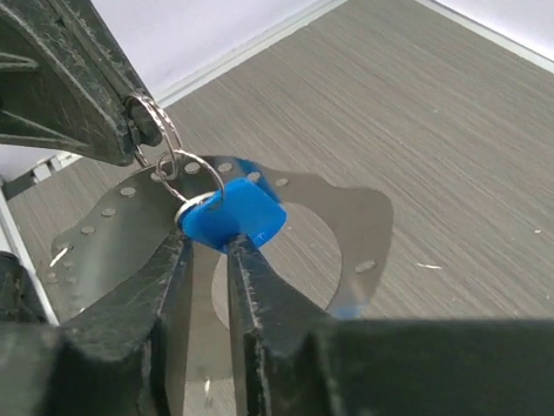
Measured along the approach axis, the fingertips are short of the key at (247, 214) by five millimetres.
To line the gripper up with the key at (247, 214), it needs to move eleven millimetres right.
